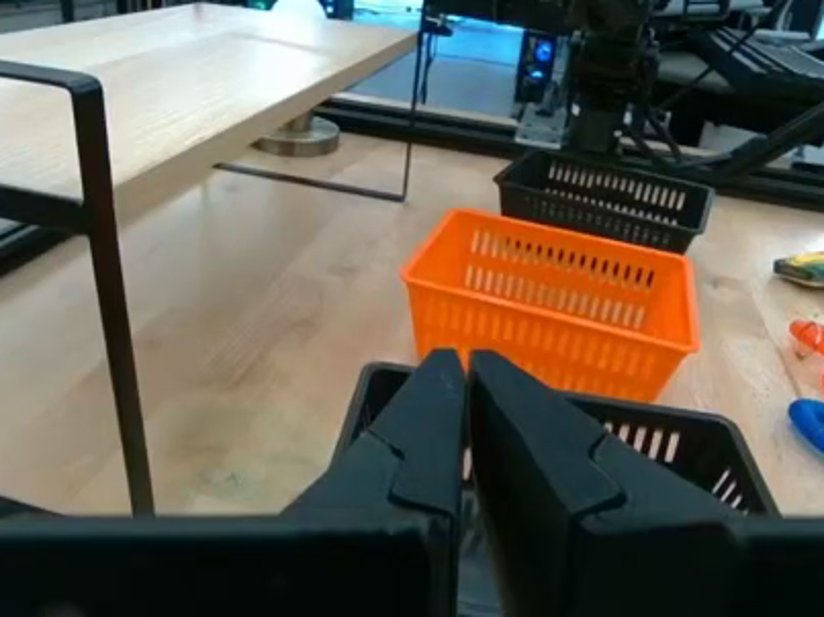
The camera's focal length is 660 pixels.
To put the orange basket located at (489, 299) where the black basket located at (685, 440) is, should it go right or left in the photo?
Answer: right
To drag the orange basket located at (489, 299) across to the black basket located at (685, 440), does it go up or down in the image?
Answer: down
